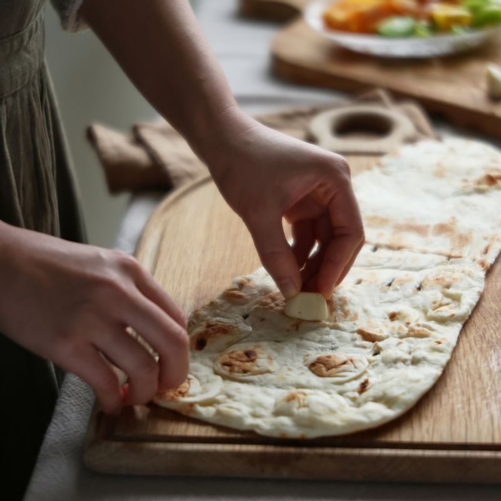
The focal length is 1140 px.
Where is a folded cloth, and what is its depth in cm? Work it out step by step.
Location: (182, 165)
Opposite edges: (102, 165), (420, 107)
Apparent span = √((420 − 102)² + (165 − 107)²) = 323 px
Real span ≈ 29.8 cm
Distance from the camera = focal length × real span / apparent span = 1140 × 29.8 / 323 = 105.2 cm
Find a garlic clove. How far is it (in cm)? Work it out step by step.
Location: (307, 307)
Opposite edges: (285, 306), (327, 308)
Apparent span = √((327 − 285)² + (308 − 306)²) = 42 px
Real span ≈ 2.9 cm
Distance from the camera = focal length × real span / apparent span = 1140 × 2.9 / 42 = 78.7 cm
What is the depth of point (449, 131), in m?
1.131
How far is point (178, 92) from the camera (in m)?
0.811
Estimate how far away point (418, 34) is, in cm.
119.6
